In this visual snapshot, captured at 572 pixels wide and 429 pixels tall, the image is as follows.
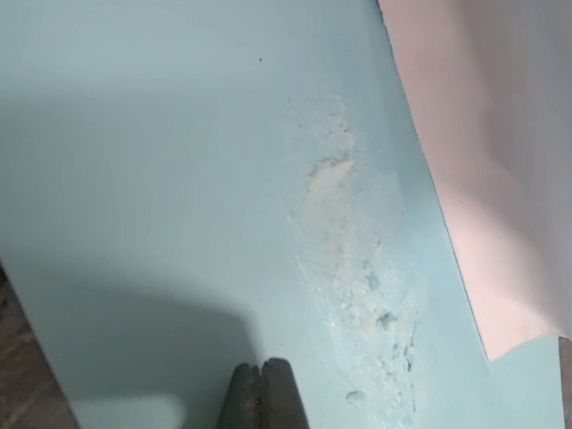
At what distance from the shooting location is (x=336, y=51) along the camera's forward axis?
0.12 m

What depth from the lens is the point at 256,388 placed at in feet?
0.31

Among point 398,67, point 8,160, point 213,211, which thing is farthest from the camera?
point 398,67

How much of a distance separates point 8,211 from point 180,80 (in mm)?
38

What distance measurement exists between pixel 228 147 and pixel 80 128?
0.03m

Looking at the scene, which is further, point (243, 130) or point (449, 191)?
point (449, 191)

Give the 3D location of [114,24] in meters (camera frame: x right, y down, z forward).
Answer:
(-0.033, -0.034, 0.081)

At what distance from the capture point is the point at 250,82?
10.0cm

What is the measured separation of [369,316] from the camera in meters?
0.13

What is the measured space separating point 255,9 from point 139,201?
0.158 feet

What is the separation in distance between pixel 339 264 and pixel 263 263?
0.02m

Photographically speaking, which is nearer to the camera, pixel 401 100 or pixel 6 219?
pixel 6 219

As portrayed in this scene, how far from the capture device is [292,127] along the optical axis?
10.8 cm

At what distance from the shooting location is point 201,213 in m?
0.09

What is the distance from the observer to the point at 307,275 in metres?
0.11

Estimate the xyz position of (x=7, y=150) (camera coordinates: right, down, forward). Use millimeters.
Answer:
(-46, -10, 72)

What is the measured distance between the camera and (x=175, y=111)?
0.293 feet

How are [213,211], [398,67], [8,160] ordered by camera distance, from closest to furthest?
[8,160] < [213,211] < [398,67]

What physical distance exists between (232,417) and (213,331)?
18 mm

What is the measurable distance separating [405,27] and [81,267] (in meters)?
0.10

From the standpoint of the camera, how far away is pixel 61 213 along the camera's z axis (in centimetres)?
7.8

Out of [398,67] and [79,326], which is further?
[398,67]

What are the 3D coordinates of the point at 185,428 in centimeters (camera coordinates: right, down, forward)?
(-2.0, 3.8, 9.6)
